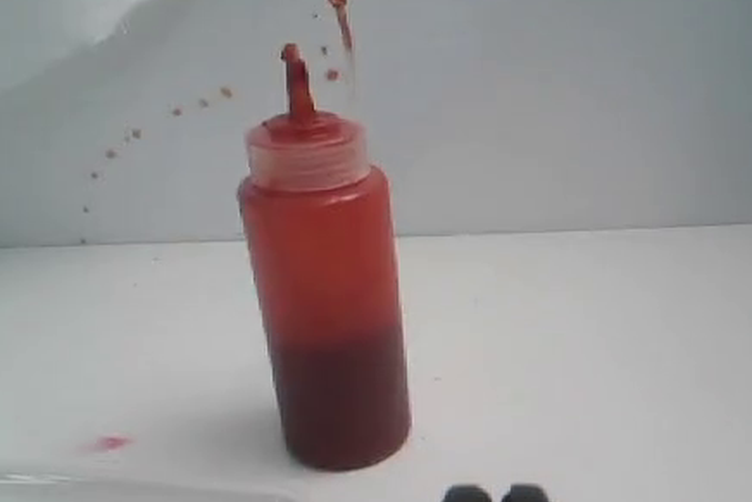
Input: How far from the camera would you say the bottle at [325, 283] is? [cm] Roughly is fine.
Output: 40
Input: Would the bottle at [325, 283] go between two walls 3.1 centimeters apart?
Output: No.
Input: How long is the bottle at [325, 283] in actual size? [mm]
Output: 211
